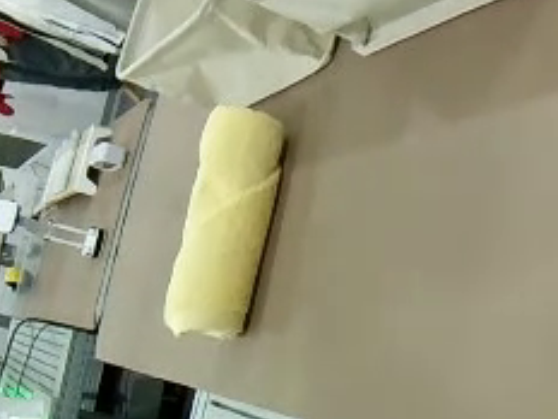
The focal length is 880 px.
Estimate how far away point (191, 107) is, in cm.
113.9
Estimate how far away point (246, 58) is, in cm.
81.5
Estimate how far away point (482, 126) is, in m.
0.571
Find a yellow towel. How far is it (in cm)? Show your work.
Location: (232, 203)
Edges: (201, 334), (251, 108)
Apparent size = √((251 − 201)² + (334 − 108)²) = 231 px
Real size ≈ 21.5 cm
Depth = focal length × real size / apparent size = 880 × 21.5 / 231 = 81.9 cm
